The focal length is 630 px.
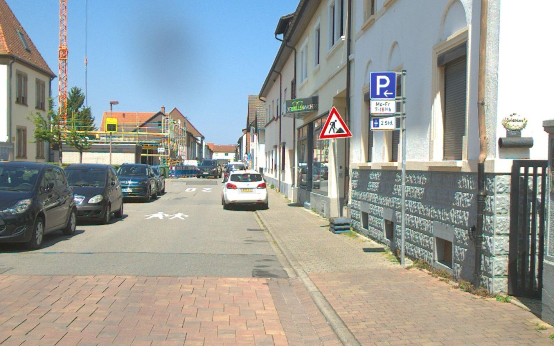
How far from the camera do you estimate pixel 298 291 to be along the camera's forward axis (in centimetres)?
870

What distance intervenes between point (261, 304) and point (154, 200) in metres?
23.2

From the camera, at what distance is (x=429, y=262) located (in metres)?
9.78

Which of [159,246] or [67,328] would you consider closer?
[67,328]

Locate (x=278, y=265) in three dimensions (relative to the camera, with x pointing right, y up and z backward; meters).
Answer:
(0.03, -1.51, -10.82)

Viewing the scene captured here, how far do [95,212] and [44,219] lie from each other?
16.2 feet

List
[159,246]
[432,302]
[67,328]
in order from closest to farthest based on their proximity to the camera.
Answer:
1. [67,328]
2. [432,302]
3. [159,246]

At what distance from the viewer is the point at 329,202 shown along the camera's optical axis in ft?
63.4

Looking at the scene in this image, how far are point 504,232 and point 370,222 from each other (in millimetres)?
6415

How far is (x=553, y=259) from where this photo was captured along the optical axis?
20.2 feet

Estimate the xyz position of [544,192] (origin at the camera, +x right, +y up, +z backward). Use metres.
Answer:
(3.04, -0.21, -7.14)

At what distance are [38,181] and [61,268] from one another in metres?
3.42

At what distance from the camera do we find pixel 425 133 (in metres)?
10.2

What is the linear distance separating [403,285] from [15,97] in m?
37.9

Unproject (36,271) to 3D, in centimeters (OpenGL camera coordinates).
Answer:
(-364, -142, -959)

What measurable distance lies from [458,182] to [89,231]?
10049 mm

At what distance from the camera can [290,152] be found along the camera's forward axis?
33.2m

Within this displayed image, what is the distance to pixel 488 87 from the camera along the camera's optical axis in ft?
25.1

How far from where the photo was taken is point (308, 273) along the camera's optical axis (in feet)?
32.3

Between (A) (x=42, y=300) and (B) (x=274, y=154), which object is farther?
(B) (x=274, y=154)

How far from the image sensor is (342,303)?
7524 millimetres

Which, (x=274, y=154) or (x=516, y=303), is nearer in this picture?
(x=516, y=303)

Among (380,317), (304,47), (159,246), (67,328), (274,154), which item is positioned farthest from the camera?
(274,154)
